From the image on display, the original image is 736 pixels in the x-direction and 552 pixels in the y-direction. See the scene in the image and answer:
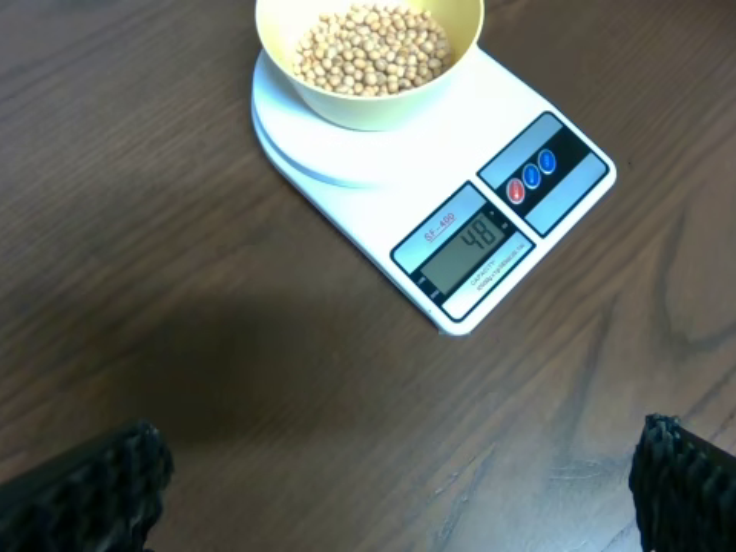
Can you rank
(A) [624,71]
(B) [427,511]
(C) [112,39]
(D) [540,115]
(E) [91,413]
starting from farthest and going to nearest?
(C) [112,39] → (A) [624,71] → (D) [540,115] → (E) [91,413] → (B) [427,511]

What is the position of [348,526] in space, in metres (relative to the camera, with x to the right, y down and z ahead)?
(-0.009, 0.125, 0.249)

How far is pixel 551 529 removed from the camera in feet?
0.80

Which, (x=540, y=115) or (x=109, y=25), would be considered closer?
(x=540, y=115)

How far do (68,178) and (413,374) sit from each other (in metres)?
0.25

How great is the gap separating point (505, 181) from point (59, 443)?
0.28 metres

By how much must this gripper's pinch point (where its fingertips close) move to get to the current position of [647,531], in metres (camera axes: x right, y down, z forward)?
(0.045, 0.013, -0.008)

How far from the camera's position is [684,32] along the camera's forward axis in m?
0.35

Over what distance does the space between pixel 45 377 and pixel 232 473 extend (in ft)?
0.39

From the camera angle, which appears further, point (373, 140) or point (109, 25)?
point (109, 25)

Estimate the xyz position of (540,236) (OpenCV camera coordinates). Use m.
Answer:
(0.100, -0.023, 0.282)

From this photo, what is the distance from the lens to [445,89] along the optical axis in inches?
10.45

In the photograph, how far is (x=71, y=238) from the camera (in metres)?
0.31

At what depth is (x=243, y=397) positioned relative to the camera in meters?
0.27

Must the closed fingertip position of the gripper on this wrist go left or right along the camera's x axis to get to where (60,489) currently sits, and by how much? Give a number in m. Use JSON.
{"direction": "left", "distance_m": 0.048}

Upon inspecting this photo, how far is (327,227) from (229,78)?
0.14 m

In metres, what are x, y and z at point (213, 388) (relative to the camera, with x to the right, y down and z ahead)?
(-0.083, 0.061, 0.277)

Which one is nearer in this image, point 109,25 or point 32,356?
point 32,356

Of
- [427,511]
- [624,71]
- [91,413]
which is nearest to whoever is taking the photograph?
[427,511]

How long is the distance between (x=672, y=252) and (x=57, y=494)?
32.1cm

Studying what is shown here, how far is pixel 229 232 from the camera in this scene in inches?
12.17

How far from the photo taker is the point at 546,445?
0.843ft

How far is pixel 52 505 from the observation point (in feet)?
0.22

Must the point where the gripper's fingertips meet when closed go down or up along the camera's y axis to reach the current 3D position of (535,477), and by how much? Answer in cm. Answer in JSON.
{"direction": "down", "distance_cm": 7.1}

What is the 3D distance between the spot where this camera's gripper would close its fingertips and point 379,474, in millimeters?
176

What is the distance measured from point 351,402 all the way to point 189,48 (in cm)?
27.4

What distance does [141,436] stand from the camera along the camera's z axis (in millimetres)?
90
